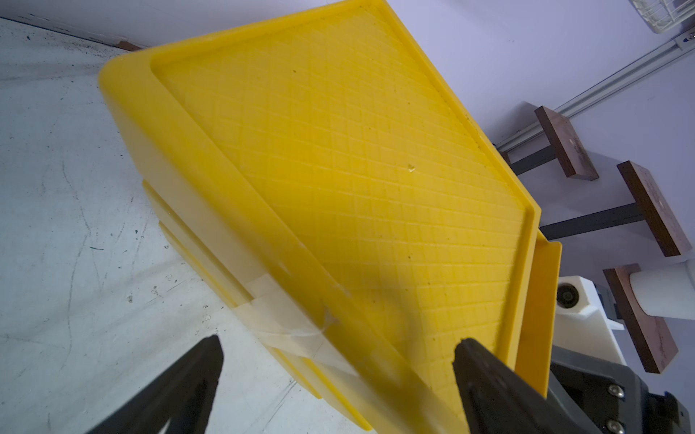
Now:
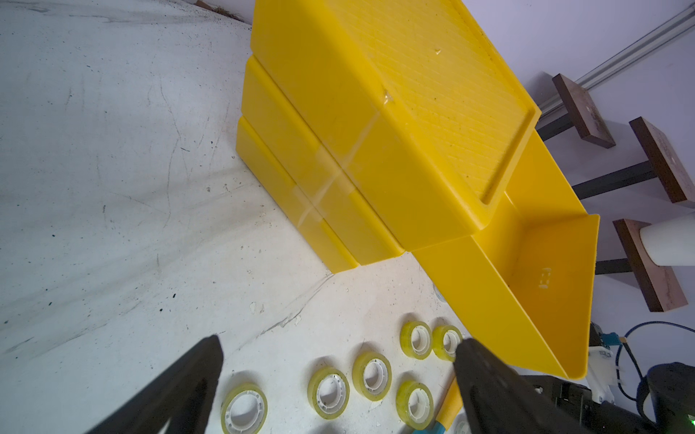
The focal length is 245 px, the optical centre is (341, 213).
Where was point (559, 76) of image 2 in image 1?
[542, 109]
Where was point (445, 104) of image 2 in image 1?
[424, 259]
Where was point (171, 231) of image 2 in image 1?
[71, 373]
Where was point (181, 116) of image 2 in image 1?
[92, 203]
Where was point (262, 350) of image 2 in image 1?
out of view
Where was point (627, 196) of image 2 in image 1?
[612, 232]
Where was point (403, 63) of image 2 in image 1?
[360, 215]
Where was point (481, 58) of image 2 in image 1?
[468, 150]
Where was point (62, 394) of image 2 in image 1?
out of view
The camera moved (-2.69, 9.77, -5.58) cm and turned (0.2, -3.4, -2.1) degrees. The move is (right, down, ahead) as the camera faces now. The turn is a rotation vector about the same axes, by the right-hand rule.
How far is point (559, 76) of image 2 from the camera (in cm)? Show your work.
Same point in image 1: (542, 109)
Lens distortion: small, but non-square pixels can throw off triangulation
Depth by eye ≈ 53.7 cm
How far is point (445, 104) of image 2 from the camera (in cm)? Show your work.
Same point in image 1: (424, 259)
Lens distortion: small
Corrected for the turn = (424, 259) rotated by (-0.2, 3.4, 2.1) degrees = (439, 264)
Disparity in y = 264 - 104 = 160 px
Pixels from centre = 264 - 213 = 51 px
Depth = (focal length · move down - pixels from centre · move ahead) / disparity = (245 · 9.77 - 51 · (-5.58)) / 160 = (2393.65 - (-284.58)) / 160 = 2678.23 / 160 = 16.7 cm
